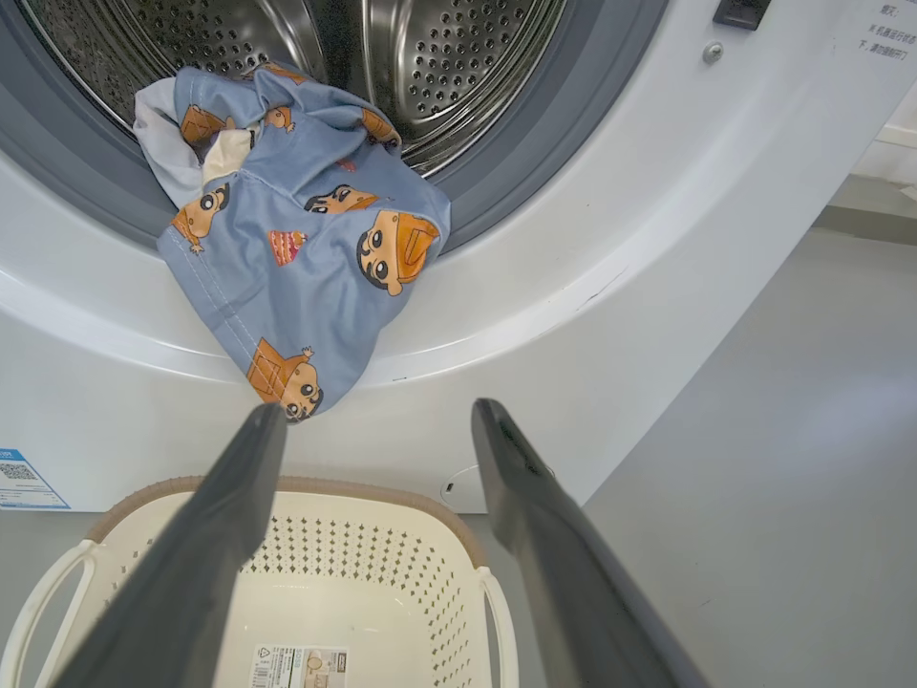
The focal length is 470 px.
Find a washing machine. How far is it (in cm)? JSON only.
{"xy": [641, 132], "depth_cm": 22.5}
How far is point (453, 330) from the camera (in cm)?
30.4
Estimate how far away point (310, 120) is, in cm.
27.7
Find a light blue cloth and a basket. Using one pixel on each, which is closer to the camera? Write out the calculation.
Light blue cloth: at (305, 240), depth ≈ 24.0 cm
Basket: at (365, 581), depth ≈ 43.1 cm
Comparison: 24.0 < 43.1
Closer to the camera: light blue cloth
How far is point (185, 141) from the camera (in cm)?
27.0
